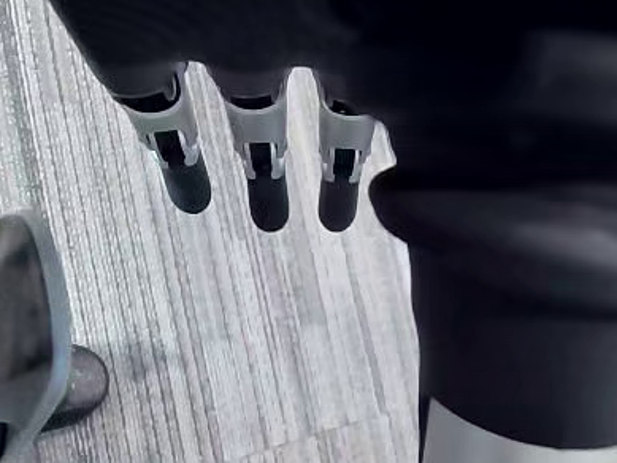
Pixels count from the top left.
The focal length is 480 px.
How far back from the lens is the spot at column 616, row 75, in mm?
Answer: 44 millimeters
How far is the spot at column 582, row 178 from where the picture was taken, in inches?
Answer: 1.9 inches
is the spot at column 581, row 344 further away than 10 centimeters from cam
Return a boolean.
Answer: False
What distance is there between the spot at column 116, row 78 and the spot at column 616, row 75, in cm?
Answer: 8.3 centimeters
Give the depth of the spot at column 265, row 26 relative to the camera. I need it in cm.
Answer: 7.0 centimeters
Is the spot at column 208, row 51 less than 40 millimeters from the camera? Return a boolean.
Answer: False
